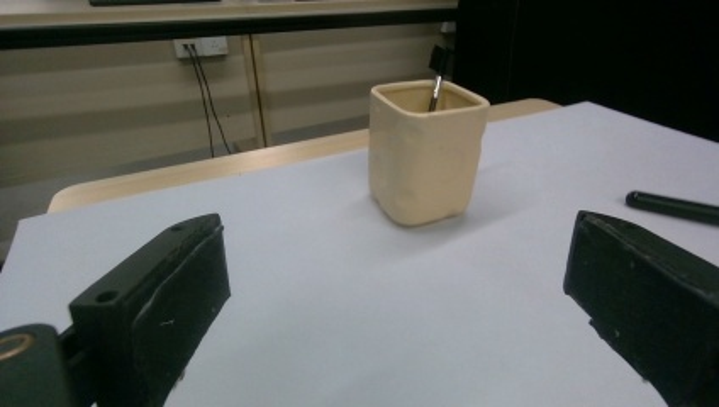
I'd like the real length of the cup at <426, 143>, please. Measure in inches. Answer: 5.3 in
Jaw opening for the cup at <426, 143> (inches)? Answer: 3.7 in
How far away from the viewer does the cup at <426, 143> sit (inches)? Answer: 11.1 in
